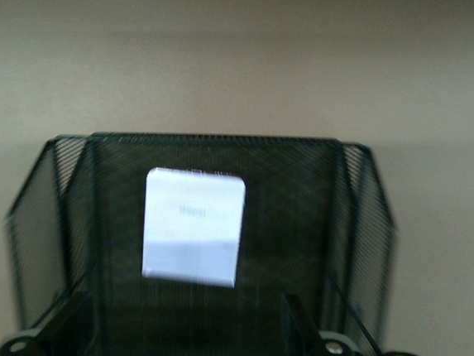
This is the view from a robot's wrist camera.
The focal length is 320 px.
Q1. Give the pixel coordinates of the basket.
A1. 210,138

